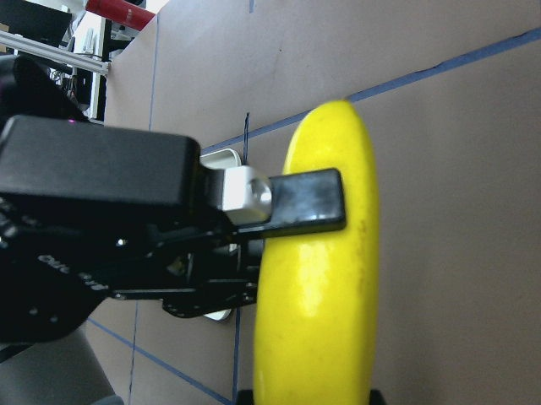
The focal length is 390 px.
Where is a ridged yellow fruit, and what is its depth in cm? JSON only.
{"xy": [314, 343], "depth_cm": 11.3}
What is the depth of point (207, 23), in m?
0.746
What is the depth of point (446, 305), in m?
0.333
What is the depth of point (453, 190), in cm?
33.9
